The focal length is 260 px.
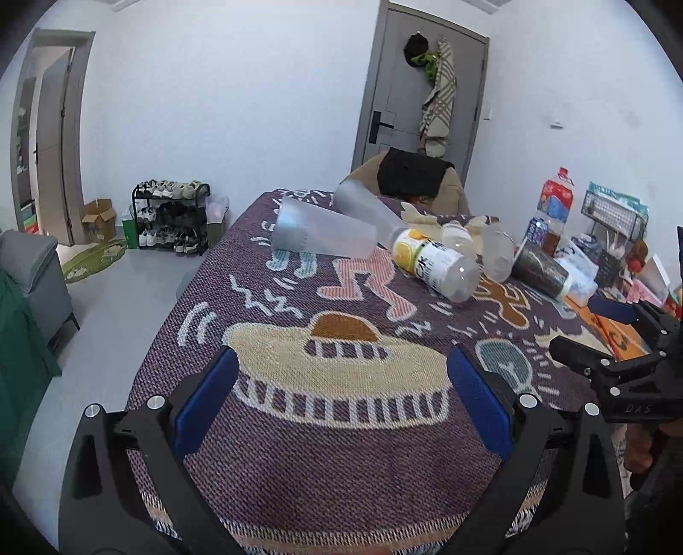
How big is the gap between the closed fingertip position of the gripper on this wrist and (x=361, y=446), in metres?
0.097

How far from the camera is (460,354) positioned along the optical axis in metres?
0.100

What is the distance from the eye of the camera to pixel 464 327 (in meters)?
0.300

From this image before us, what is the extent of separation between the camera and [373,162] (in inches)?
45.07

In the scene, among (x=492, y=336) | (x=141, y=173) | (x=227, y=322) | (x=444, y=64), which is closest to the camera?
(x=227, y=322)

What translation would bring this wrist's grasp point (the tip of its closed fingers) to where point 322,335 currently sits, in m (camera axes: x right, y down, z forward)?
(-0.019, 0.027, 0.126)

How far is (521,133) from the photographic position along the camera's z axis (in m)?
1.126

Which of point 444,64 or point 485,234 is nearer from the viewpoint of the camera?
point 485,234

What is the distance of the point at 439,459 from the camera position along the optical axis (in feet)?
0.499

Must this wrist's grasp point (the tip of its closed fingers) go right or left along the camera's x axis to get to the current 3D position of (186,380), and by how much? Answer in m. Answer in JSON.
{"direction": "left", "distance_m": 0.056}

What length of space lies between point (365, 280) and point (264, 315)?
154 mm

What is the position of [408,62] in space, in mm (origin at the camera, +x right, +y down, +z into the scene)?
(470, -1470, 1347)

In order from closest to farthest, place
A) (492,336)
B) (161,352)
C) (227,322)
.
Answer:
(161,352)
(227,322)
(492,336)

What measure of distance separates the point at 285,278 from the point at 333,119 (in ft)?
5.319

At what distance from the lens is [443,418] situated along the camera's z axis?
0.187 m

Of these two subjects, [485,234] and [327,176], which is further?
[327,176]

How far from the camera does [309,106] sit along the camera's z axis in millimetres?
1503

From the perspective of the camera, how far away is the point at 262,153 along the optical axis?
64.71 inches

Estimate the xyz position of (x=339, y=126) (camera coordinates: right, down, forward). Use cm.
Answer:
(-1.2, -100.4, 159.3)

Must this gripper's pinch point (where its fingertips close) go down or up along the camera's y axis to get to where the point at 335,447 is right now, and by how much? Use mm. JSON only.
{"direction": "down", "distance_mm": 89}

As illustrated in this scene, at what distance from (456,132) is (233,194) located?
173.2 centimetres

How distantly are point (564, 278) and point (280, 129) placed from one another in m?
1.773

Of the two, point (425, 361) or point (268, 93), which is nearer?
point (425, 361)

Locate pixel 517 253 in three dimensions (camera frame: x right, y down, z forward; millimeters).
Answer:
(341, -40, 425)

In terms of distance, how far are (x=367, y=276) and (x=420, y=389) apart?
189 mm

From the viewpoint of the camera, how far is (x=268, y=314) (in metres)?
0.268

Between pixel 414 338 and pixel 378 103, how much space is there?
176.3 cm
